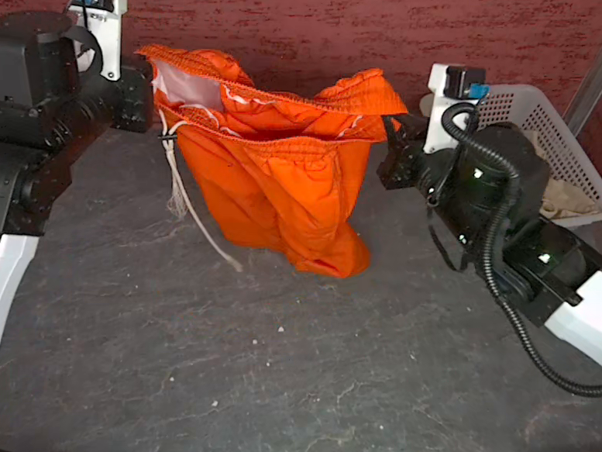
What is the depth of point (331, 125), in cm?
72.7
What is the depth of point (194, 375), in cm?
89.1
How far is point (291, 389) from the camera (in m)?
0.88
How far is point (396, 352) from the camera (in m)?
0.92
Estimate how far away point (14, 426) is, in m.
0.84
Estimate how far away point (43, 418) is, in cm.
84.6
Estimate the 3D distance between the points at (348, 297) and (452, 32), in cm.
54.3
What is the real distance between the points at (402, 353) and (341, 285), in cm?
15.2
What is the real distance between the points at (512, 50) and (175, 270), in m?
0.79
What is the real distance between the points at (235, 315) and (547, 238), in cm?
57.6
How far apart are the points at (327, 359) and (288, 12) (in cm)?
61.7
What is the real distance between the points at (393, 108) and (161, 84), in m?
0.28
